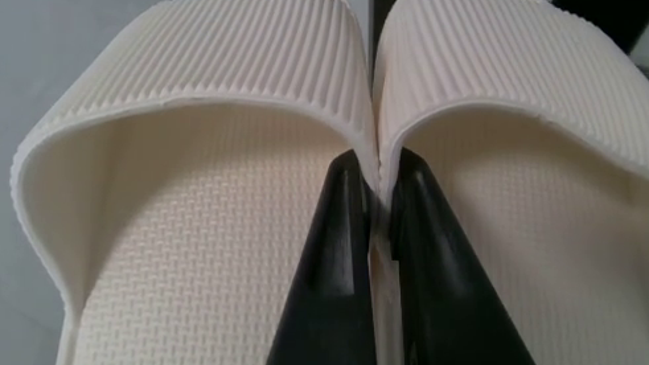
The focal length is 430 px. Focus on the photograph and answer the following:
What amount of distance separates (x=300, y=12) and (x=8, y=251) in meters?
0.848

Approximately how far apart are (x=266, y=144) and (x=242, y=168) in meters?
0.018

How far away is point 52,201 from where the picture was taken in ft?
0.610

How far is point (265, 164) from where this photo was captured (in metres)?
0.217

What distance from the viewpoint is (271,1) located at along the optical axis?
7.27 inches

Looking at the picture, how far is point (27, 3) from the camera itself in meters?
1.076

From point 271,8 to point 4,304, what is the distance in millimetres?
828

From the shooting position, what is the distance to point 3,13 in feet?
3.522

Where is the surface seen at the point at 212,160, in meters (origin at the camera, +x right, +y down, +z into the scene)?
(-0.056, -0.011, 0.219)

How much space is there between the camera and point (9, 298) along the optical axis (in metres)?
0.764

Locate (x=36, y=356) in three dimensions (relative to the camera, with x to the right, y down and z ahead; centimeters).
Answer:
(-46.3, 28.0, 71.7)

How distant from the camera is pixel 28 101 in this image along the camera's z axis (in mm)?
934

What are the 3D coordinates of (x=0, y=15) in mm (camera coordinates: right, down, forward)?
(-771, -400, 1072)

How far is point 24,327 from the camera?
2.429 feet

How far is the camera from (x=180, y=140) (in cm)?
21.9
